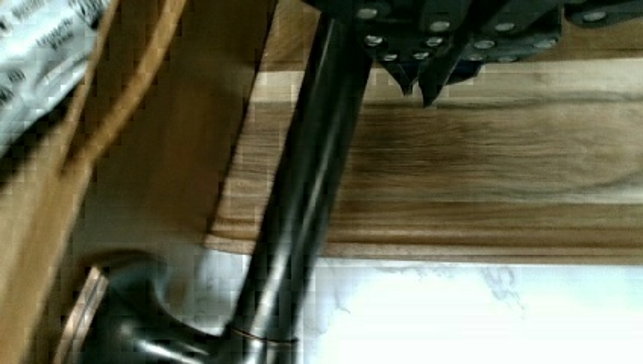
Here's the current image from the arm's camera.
dist the surface at (469, 114) to the surface at (351, 279):
95 millimeters.
distance camera to the surface at (351, 279):
223 millimeters.
estimated depth of the surface at (469, 114):
214 millimeters.
the surface at (505, 284) z-depth:
215 millimeters.
the surface at (525, 231) observed depth:
205 millimeters.
distance from camera to the surface at (437, 188):
212 millimeters.
